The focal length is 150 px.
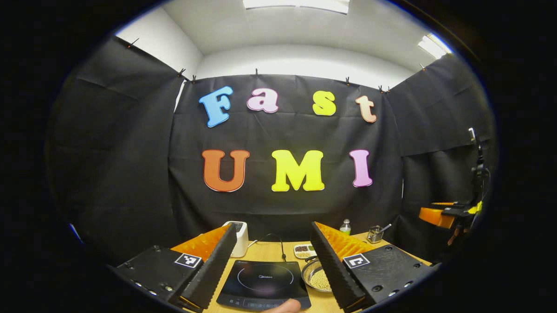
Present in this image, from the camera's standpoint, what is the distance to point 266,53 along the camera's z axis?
1.533 metres

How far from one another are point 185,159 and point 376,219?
1431 mm

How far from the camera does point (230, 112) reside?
3.314 ft

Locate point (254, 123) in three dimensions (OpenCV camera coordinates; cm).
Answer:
(-16.7, -26.7, 100.8)

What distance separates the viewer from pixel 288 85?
1.106 metres

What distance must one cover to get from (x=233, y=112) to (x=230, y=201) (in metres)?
0.710

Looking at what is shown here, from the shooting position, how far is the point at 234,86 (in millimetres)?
1063

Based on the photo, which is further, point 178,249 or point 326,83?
point 326,83

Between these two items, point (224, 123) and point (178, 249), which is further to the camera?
point (224, 123)

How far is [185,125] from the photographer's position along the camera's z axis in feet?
3.030

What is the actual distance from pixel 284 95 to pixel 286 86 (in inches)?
4.84

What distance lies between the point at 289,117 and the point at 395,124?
39.84 inches

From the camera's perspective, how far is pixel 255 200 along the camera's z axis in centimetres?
89.7

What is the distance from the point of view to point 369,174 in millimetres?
945

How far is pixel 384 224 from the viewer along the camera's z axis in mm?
769

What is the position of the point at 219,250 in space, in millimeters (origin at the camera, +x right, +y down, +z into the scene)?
(-46, 84, 87)

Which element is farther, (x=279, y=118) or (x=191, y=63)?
(x=191, y=63)

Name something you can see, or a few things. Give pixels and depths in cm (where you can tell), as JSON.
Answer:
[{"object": "pot", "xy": [317, 278]}, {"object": "small dish", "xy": [303, 250], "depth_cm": 62.5}, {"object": "black induction cooktop", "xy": [262, 284]}]
